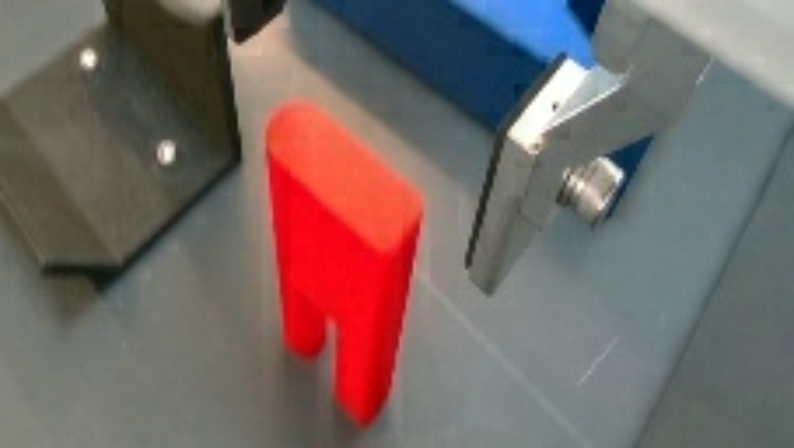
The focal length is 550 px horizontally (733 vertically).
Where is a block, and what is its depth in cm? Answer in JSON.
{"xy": [348, 225], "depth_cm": 15.5}
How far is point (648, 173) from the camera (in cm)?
29.7
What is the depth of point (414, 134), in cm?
30.6
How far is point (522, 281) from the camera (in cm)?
26.6
